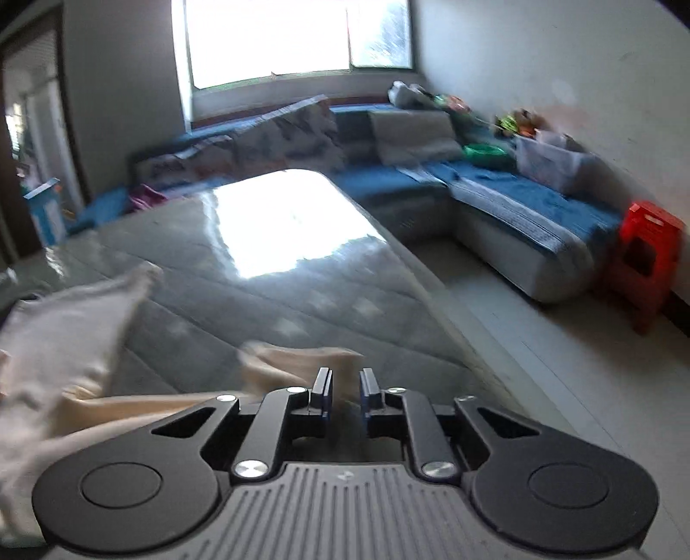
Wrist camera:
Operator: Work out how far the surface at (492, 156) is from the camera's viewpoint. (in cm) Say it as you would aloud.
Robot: One hundred sixty-four centimetres
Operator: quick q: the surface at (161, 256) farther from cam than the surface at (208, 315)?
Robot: Yep
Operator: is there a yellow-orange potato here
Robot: Nope
